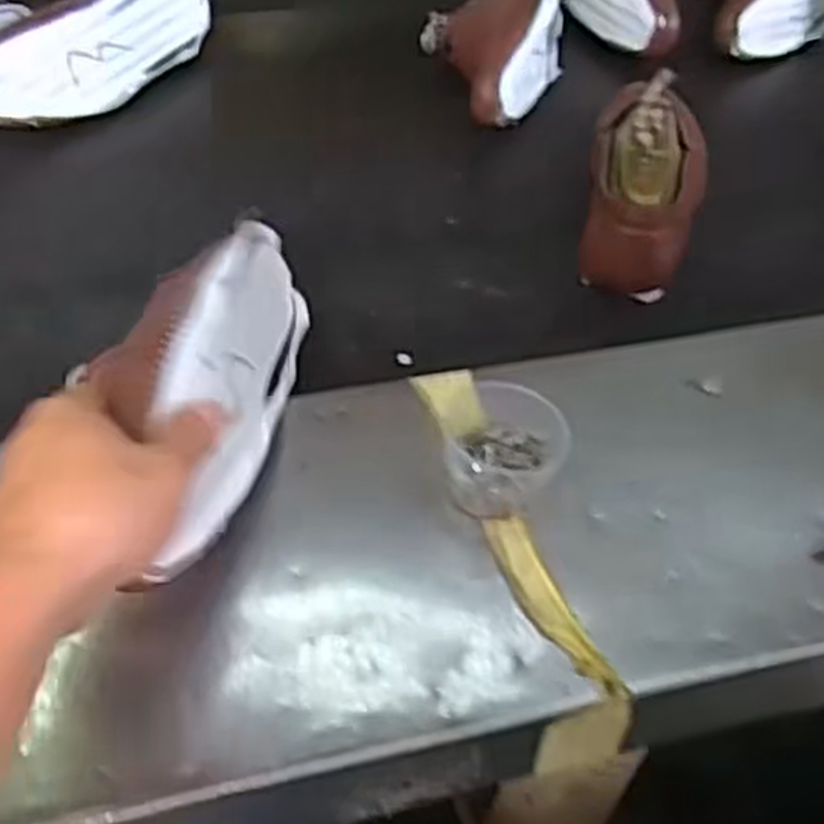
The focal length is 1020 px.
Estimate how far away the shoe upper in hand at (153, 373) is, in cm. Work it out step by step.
Endpoints: (259, 221), (144, 581)
True size ~ 19.0 cm
Size in pixels = sqrt((259 - 144)**2 + (581 - 221)**2) = 378 px
Distance = focal length * true size / size in pixels = 1020 * 19.0 / 378 = 51.3 cm
